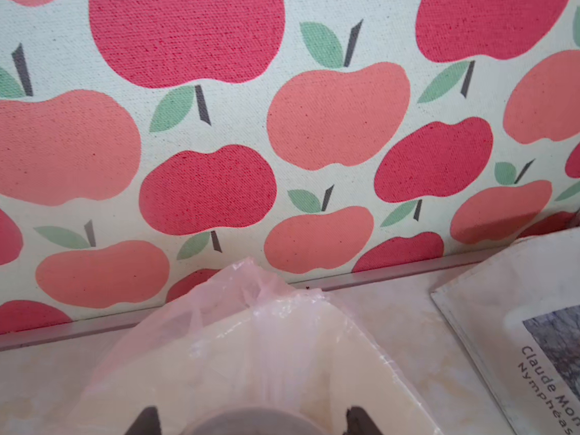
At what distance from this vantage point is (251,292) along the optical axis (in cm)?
25.4

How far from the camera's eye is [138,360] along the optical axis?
0.211 meters

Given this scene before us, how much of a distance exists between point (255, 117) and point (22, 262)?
1.204 ft

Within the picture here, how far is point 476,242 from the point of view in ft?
2.309

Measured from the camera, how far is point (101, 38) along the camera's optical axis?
316 millimetres

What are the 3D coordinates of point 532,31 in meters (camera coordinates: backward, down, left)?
(-0.456, -0.210, -0.289)

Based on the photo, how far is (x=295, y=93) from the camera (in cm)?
41.4

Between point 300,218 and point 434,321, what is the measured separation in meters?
0.264

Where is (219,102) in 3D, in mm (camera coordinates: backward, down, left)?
(-390, -123, 82)

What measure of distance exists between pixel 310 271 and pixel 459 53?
0.367m

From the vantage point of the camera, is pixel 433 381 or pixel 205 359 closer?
pixel 205 359

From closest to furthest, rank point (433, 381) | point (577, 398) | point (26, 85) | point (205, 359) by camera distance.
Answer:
point (205, 359), point (26, 85), point (577, 398), point (433, 381)

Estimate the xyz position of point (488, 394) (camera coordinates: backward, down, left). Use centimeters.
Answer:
(-49.7, 22.7, -26.8)

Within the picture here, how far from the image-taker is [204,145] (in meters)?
0.416

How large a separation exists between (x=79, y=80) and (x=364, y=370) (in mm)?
360

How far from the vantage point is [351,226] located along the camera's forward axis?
580 millimetres

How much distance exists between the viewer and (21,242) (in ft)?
1.363

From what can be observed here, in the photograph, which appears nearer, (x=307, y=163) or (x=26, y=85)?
(x=26, y=85)

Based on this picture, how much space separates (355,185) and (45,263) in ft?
1.499

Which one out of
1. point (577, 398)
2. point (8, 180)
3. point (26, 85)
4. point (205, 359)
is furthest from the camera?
point (577, 398)

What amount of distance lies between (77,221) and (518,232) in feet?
2.541

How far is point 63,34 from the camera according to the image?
30.4 cm

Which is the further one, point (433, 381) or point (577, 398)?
point (433, 381)
